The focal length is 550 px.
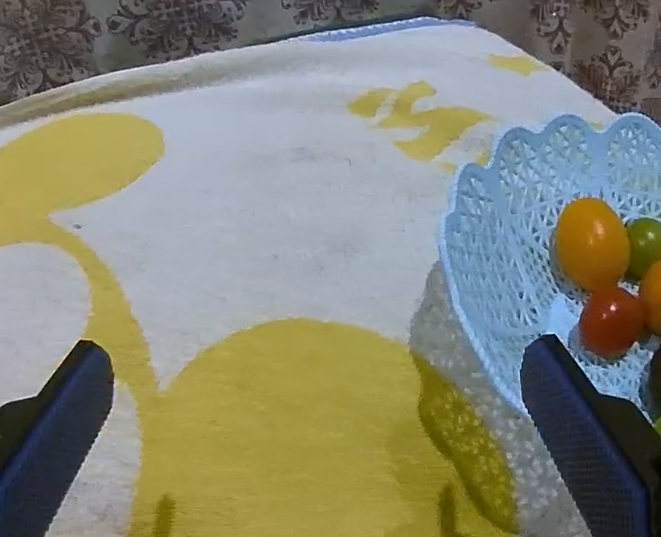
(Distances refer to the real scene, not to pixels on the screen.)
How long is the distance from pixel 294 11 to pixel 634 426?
0.531 meters

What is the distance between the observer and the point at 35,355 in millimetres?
237

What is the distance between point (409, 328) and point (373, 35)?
306 mm

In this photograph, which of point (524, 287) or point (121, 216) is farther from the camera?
point (121, 216)

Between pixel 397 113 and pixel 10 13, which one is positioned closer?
pixel 397 113

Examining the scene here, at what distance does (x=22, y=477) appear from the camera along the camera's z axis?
68 mm

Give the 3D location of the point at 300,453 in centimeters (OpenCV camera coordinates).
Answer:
(-1.1, 7.2, 20.3)

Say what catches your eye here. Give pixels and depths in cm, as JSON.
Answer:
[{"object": "light blue lattice basket", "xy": [660, 166], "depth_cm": 25.1}]

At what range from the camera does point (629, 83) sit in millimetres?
575

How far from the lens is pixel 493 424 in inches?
7.93

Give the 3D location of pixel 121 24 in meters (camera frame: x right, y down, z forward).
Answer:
(-0.198, -0.225, 0.449)

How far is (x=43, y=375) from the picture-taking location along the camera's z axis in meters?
0.230

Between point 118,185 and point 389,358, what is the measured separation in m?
0.207

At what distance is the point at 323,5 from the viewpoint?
0.518 metres

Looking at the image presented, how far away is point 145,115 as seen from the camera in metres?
0.391

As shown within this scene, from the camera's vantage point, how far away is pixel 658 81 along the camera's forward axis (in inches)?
29.88

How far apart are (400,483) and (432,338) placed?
0.068 m

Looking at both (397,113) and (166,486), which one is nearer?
(166,486)
